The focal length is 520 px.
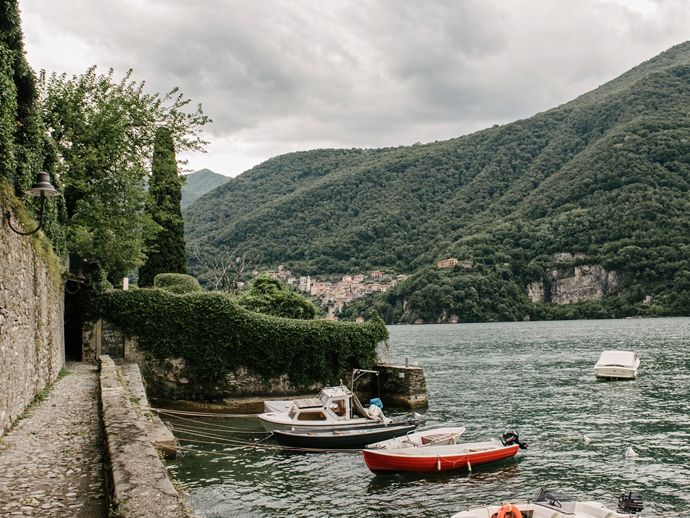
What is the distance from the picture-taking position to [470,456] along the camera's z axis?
15275 mm

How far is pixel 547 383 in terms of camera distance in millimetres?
33024

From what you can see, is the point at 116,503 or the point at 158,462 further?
the point at 158,462

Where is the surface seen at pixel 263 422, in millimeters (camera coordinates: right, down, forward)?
(-2920, 5844, 18752)

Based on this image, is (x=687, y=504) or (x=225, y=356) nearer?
(x=687, y=504)

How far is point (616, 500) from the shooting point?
1222cm

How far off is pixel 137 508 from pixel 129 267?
71.2 feet

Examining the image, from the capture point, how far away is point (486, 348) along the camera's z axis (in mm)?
59618

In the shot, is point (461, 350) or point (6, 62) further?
point (461, 350)

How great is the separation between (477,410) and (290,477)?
13.0 m

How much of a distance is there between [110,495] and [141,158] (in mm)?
18823

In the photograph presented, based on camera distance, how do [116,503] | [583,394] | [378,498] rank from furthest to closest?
[583,394] > [378,498] > [116,503]

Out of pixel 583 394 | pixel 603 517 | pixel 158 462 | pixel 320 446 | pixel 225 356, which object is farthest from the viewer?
pixel 583 394

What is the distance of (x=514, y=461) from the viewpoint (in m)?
16.0

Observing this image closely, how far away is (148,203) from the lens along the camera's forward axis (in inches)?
890

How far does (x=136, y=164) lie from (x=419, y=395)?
16.5 metres

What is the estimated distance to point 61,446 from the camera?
7782 millimetres

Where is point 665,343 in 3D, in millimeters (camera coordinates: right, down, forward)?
(34203, 9057, 54631)

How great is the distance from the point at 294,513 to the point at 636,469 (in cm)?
991

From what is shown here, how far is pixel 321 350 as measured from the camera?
24955 millimetres

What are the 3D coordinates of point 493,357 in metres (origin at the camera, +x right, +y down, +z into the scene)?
(14.45, 9.57, 50.17)

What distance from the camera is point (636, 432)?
1927 centimetres

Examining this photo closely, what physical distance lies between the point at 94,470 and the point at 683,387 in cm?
3197
